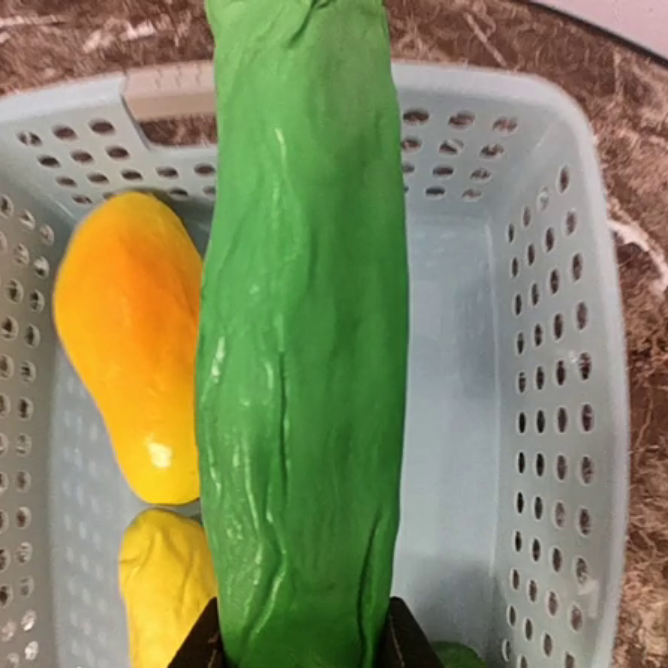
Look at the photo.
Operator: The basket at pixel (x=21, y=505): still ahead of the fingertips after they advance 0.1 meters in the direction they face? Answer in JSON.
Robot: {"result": false}
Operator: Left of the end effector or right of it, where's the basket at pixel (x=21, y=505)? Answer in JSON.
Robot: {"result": "left"}
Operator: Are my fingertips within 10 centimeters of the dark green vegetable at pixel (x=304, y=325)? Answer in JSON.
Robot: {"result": true}
